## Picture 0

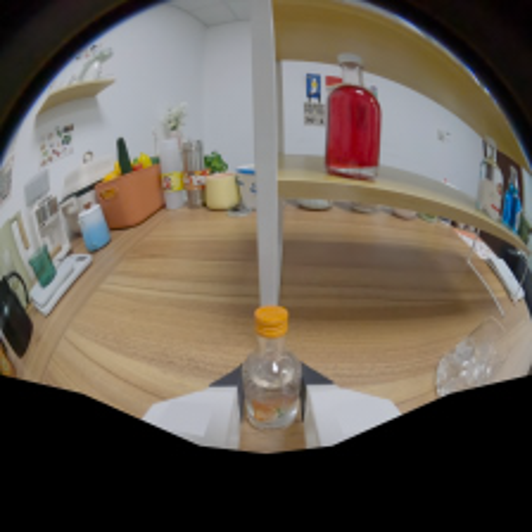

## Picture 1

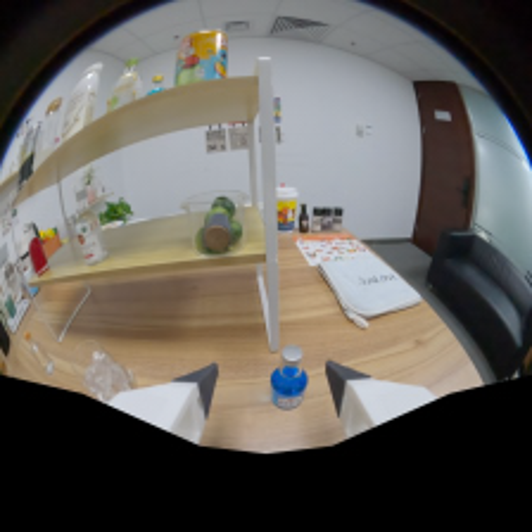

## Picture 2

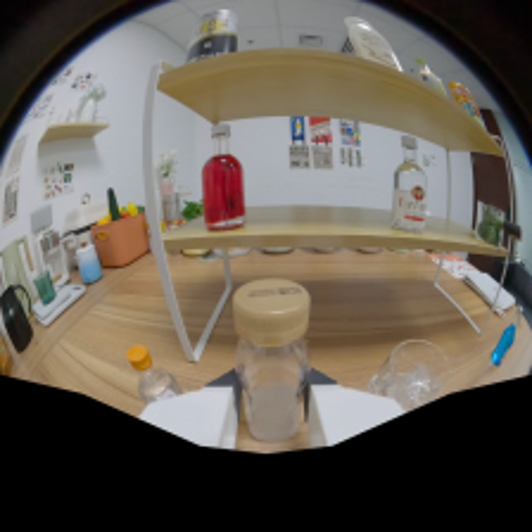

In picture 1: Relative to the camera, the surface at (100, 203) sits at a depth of 49 inches.
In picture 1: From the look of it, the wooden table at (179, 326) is 13 inches from the camera.
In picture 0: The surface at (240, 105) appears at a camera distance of 56 inches.
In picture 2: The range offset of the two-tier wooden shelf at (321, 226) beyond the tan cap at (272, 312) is 4 inches.
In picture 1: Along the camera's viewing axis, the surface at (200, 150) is 65 inches out.
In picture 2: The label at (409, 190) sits 6 inches from the camera.
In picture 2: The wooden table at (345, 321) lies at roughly 12 inches from the camera.
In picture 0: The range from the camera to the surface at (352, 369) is 7 inches.
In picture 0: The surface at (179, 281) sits 11 inches from the camera.
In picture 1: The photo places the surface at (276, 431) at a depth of 7 inches.
